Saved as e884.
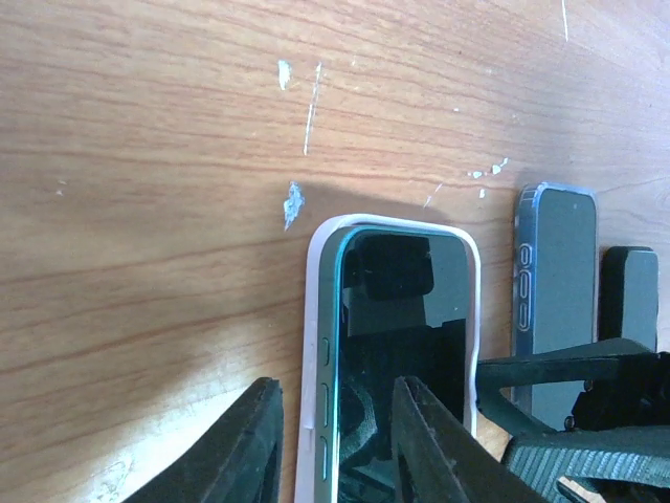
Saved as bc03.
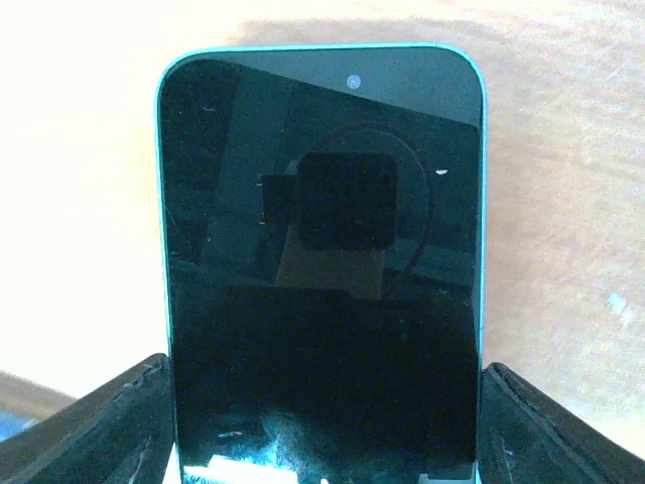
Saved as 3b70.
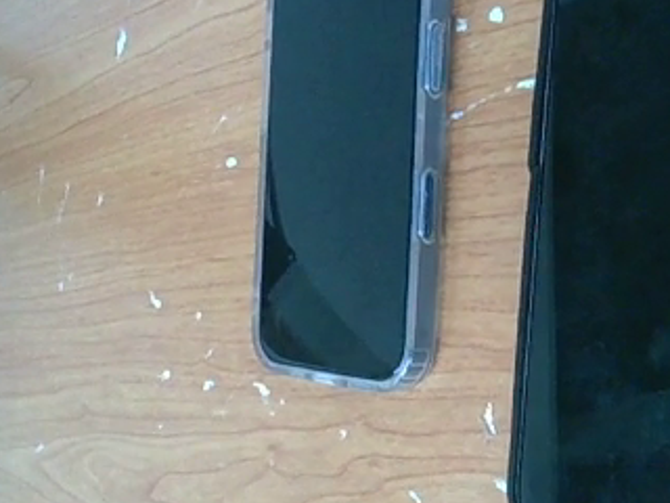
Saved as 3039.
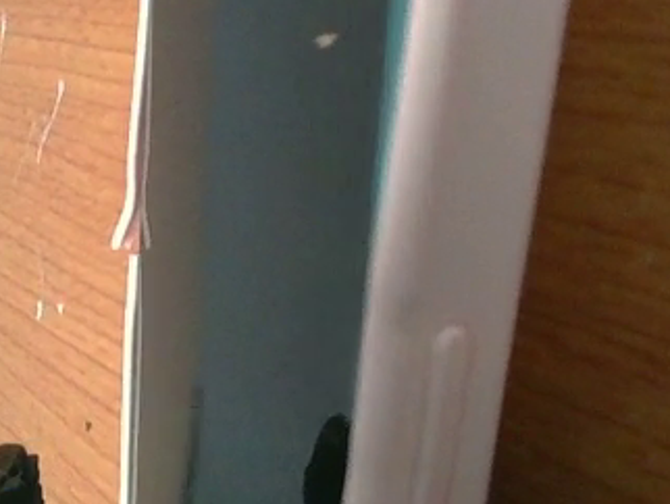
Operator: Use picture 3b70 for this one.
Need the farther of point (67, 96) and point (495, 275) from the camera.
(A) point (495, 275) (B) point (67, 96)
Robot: B
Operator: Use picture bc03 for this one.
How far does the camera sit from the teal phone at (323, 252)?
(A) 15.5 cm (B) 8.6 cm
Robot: B
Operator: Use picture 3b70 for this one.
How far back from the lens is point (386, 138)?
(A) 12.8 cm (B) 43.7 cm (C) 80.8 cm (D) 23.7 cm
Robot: D
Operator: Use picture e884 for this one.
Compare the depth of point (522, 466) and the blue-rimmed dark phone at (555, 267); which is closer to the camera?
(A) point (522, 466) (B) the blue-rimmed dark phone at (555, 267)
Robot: A
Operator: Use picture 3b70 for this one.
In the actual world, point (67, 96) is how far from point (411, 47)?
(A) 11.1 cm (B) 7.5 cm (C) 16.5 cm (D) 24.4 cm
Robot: D
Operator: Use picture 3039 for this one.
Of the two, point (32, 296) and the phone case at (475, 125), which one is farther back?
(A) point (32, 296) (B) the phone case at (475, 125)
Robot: A
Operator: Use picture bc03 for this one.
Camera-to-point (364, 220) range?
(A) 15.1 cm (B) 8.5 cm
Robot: B
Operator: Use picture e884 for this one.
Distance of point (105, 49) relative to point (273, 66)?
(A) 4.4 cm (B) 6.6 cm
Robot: A
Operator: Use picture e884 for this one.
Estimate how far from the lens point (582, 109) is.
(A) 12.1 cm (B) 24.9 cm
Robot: B
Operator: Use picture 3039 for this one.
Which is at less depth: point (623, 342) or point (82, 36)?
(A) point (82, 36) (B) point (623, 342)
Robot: B
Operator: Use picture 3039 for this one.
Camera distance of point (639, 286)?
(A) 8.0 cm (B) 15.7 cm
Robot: A
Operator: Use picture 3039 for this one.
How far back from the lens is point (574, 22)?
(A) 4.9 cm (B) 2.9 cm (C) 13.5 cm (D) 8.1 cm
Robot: D
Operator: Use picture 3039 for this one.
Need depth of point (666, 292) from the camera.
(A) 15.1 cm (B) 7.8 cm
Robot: B
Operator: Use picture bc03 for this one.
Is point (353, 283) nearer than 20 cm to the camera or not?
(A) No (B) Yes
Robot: B
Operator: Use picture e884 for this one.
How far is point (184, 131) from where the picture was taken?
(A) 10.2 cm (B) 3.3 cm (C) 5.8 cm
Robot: A
